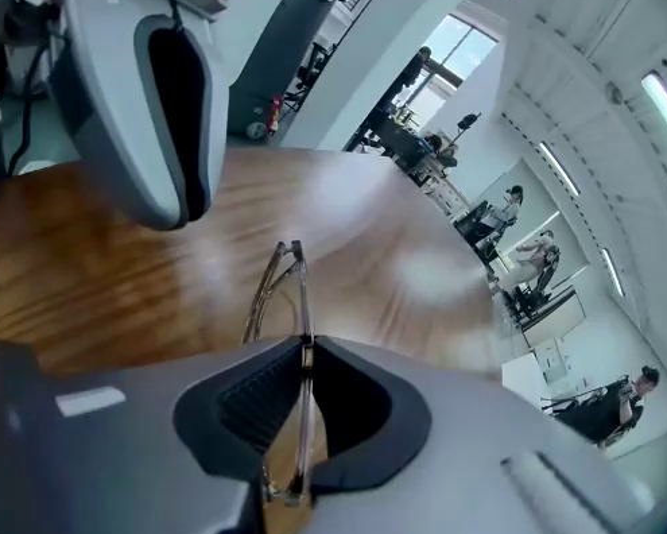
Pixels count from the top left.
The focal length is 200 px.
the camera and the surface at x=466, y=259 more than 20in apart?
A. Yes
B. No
A
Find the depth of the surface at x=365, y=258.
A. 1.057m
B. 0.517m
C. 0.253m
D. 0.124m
C
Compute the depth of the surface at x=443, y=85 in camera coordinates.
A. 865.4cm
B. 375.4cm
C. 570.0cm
B
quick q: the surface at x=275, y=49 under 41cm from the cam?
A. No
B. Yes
A
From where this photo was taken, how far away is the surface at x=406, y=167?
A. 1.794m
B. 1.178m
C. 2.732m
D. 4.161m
B
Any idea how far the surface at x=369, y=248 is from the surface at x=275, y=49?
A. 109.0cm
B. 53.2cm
A
